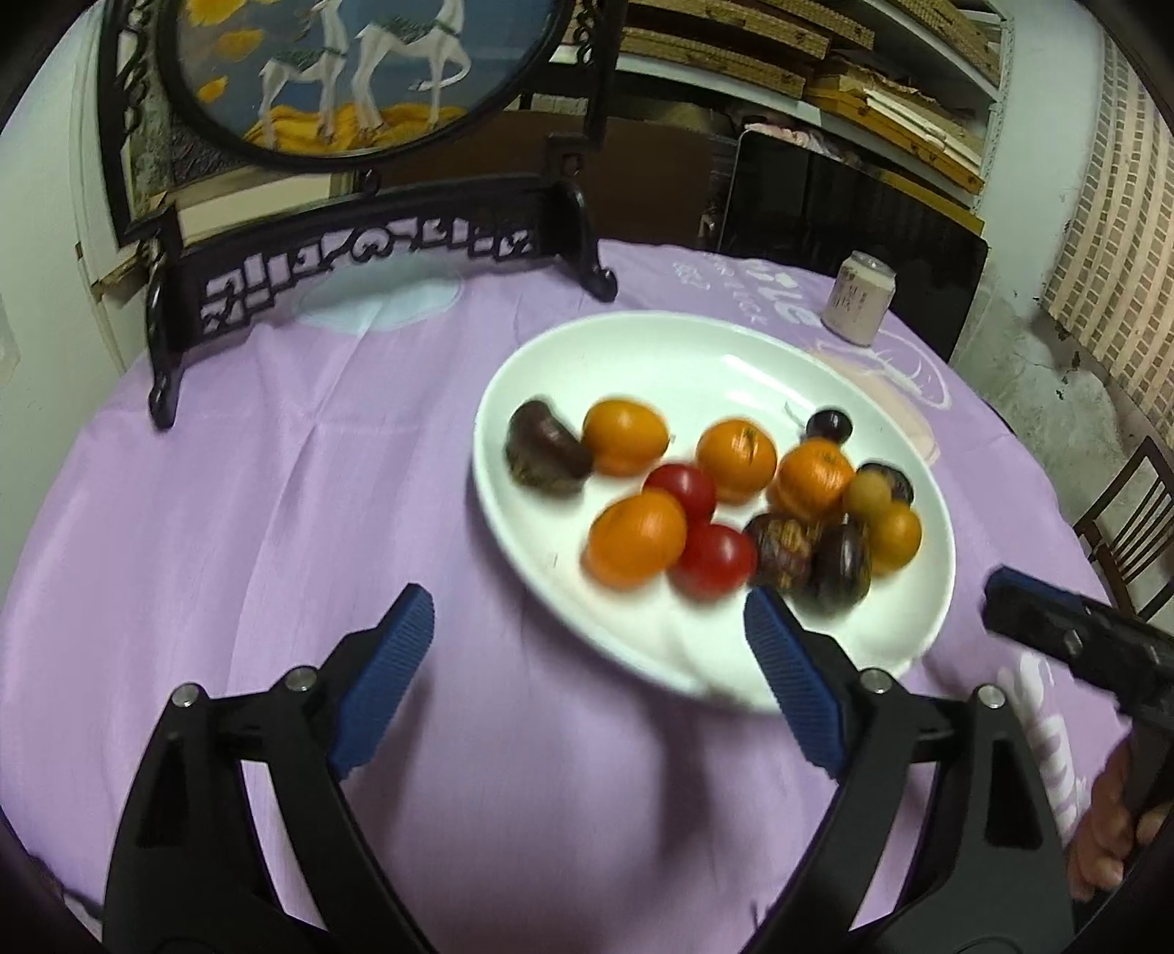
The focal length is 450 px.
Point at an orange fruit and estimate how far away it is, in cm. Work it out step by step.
Position in the image: (637, 538)
Opposite edges: (586, 570), (683, 508)
Size in pixels = √((683 − 586)² + (570 − 508)²) = 115 px
True size ≈ 4.2 cm
Depth = focal length × true size / size in pixels = 450 × 4.2 / 115 = 16.4 cm
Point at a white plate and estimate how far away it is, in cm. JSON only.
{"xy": [703, 372], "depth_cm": 28.7}
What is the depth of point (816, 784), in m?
0.126
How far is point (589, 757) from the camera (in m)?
0.131
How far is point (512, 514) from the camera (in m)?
0.166
